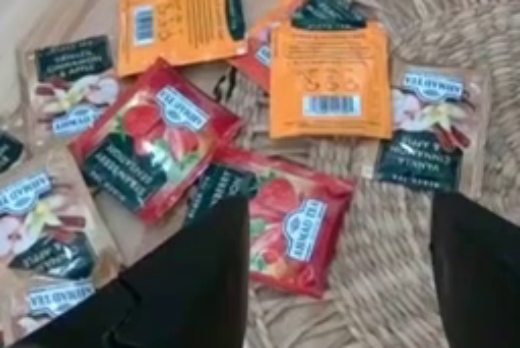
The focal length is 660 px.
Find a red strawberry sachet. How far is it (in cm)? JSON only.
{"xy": [147, 147], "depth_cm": 35.2}
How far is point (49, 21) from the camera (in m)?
0.403
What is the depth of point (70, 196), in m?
0.339
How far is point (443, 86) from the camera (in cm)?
36.1
